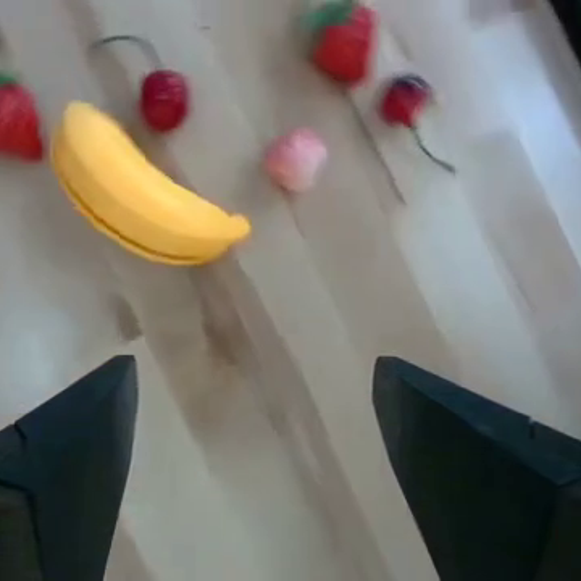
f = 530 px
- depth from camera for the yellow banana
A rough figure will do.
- 22cm
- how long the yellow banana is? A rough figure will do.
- 9cm
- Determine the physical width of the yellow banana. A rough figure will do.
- 4cm
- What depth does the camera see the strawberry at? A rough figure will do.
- 21cm
